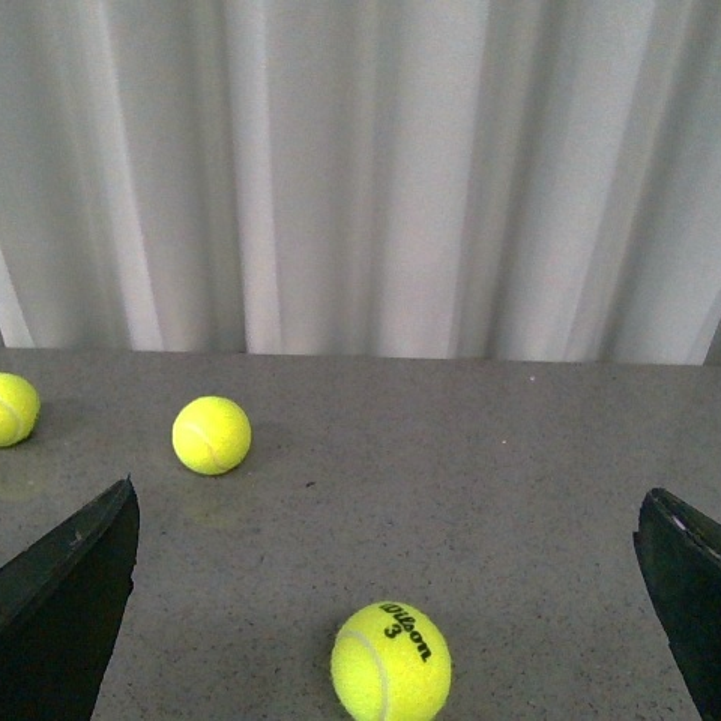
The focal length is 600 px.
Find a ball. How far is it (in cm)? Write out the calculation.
Position in the image: (391, 654)
Endpoints: (331, 661), (449, 661)
Size in the image = 449 − 331 = 118 px
Physical size ≈ 6.7 cm
Distance = focal length × physical size ÷ size in the image = 600 × 6.7 ÷ 118 = 34.1 cm
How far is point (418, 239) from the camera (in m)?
0.649
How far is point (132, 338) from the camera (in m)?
0.721
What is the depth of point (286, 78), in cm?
55.5
